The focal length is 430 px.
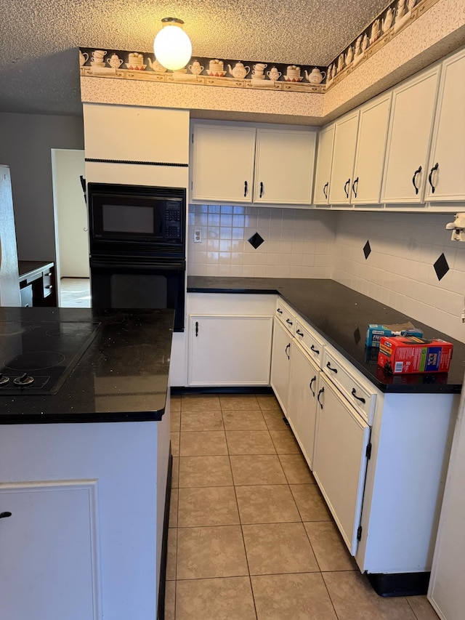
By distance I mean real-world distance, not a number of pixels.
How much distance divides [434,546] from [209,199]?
2.50 metres

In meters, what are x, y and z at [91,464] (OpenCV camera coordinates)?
(-0.40, 0.43, 1.21)

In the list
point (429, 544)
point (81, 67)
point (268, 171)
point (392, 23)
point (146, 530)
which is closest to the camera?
point (146, 530)

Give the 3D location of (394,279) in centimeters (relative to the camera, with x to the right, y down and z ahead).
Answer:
(99, -19, 262)

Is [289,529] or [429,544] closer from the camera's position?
[429,544]

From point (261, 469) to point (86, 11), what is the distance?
254 cm

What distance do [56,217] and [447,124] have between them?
4020 mm

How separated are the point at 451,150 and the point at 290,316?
1.40 meters

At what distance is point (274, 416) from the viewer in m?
3.07

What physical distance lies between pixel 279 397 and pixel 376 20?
2.28m

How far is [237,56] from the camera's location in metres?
2.69

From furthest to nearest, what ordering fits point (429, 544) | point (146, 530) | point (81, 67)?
point (81, 67) > point (429, 544) > point (146, 530)

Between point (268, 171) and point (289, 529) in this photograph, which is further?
point (268, 171)

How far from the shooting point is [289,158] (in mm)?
3205

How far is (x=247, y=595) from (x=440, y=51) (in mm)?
2235

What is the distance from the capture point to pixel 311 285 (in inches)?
134

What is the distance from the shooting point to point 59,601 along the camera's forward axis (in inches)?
49.5

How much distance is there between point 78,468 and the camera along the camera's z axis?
1203 mm

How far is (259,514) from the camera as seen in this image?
2086 millimetres

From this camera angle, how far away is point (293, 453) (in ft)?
8.59

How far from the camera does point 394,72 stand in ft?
6.37

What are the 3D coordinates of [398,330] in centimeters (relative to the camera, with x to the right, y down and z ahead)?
(72, 9, 186)

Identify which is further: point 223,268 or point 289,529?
point 223,268
